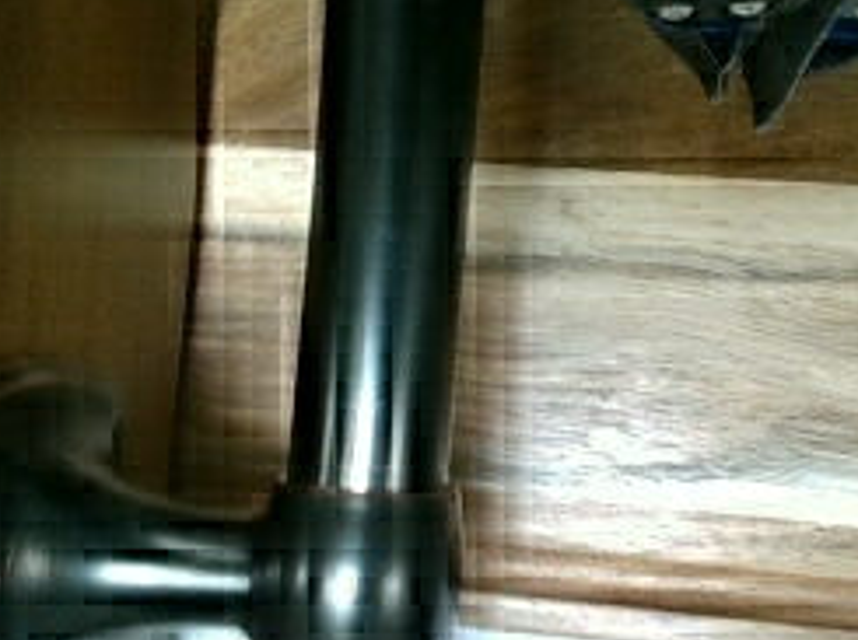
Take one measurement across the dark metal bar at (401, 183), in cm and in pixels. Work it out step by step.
True size ~ 2.0 cm
Opposite edges: (315, 177), (462, 188)
Apparent size = sqrt((462 - 315)**2 + (188 - 177)**2) = 147 px
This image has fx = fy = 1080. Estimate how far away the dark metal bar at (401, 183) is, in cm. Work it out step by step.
Depth = focal length * true size / apparent size = 1080 * 2.0 / 147 = 14.7 cm
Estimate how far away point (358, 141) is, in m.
0.15
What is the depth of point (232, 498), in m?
0.21
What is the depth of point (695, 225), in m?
0.20
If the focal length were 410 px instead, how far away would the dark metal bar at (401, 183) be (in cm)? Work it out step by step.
Depth = focal length * true size / apparent size = 410 * 2.0 / 147 = 5.6 cm
